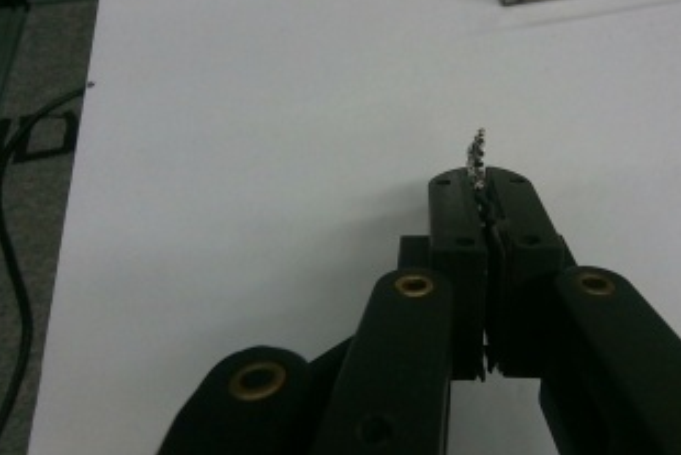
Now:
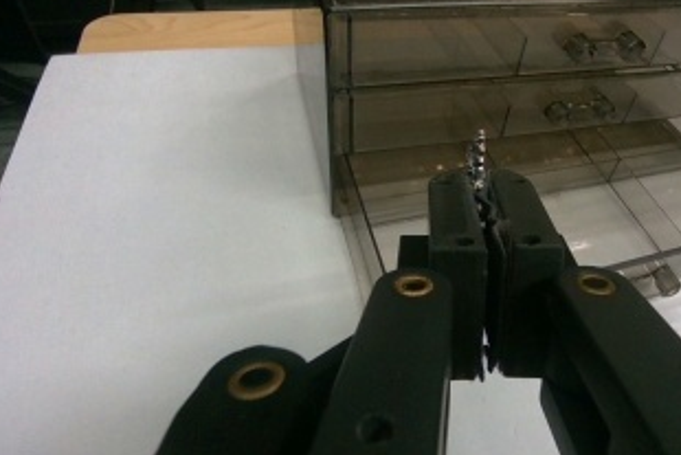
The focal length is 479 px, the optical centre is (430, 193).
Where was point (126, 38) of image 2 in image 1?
out of view
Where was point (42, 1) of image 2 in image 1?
out of view
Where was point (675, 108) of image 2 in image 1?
out of view
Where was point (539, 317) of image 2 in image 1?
on the gripper
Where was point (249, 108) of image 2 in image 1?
out of view
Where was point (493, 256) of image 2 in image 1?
on the gripper
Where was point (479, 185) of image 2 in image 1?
on the gripper
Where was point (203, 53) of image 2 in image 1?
out of view
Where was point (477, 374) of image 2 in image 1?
on the gripper
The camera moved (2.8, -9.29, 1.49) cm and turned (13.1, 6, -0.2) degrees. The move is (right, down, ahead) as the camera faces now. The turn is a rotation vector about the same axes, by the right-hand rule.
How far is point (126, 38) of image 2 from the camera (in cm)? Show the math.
Same point in image 1: out of view, so can't triangulate
Estimated depth ≈ 35.1 cm
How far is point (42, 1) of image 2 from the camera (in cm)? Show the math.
Same point in image 1: out of view, so can't triangulate
Estimated depth ≈ 113.5 cm
